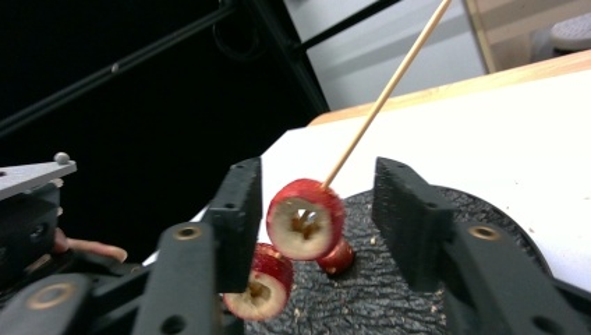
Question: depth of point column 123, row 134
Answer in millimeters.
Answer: 1236 mm

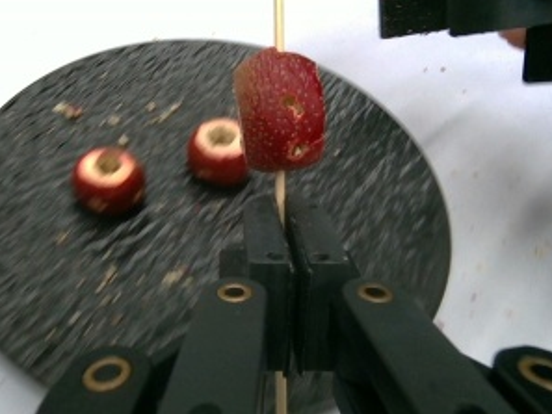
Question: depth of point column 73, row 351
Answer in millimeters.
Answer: 121 mm

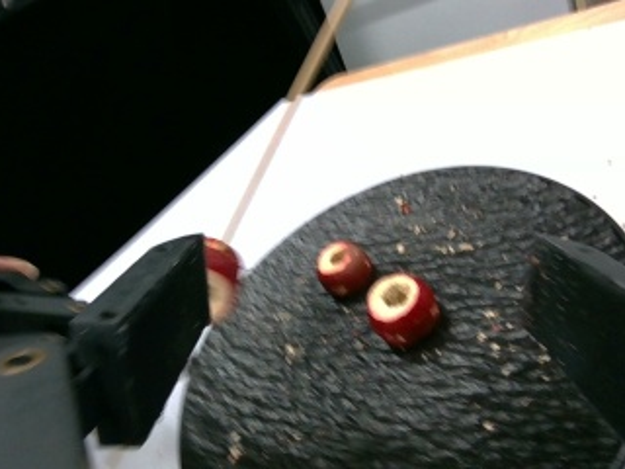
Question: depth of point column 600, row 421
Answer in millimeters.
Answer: 115 mm

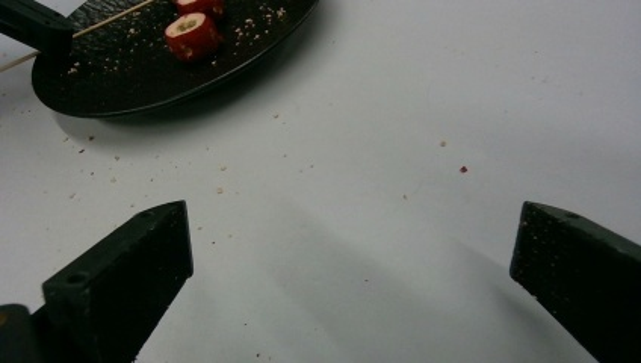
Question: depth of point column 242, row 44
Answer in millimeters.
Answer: 199 mm

